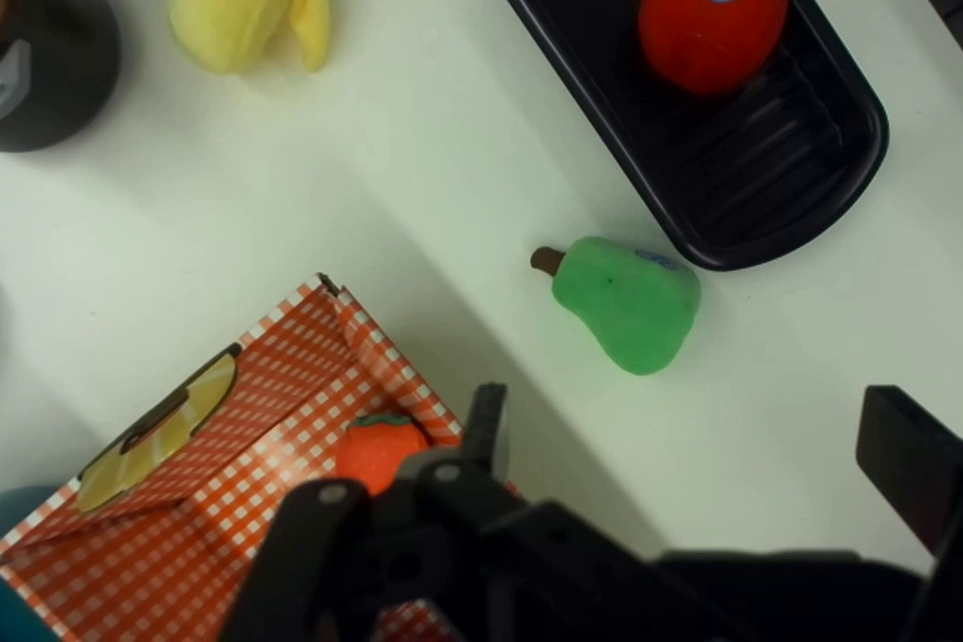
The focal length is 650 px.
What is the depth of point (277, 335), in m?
0.287
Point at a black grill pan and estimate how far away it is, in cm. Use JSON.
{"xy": [740, 179], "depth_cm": 40.3}
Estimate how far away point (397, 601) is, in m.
0.116
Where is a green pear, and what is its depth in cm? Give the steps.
Pixel: (629, 302)
Endpoints: (580, 238), (681, 347)
Size in pixels = sqrt((681 - 580)**2 + (347 - 238)**2) = 149 px
True size ~ 8.1 cm
Depth = focal length * true size / size in pixels = 650 * 8.1 / 149 = 35.3 cm
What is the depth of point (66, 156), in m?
0.357
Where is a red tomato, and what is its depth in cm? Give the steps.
Pixel: (713, 39)
Endpoints: (641, 47), (775, 47)
Size in pixels = 775 - 641 = 134 px
True size ~ 7.1 cm
Depth = focal length * true size / size in pixels = 650 * 7.1 / 134 = 34.4 cm
